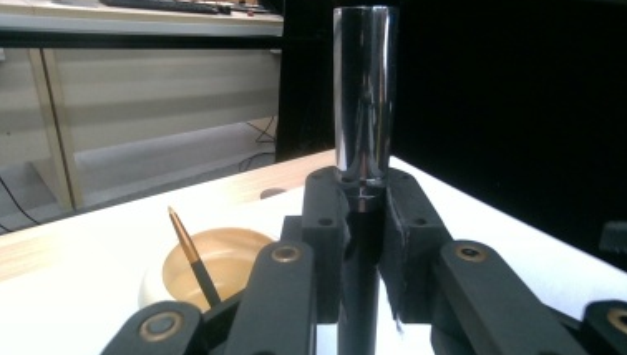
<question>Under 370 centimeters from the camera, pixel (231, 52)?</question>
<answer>Yes.</answer>
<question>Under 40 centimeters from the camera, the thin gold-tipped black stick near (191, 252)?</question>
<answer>Yes.</answer>
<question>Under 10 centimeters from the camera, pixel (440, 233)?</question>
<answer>Yes.</answer>
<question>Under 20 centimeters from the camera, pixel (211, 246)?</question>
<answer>No.</answer>
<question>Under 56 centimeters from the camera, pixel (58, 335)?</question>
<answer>Yes.</answer>
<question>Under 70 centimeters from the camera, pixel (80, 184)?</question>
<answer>No.</answer>
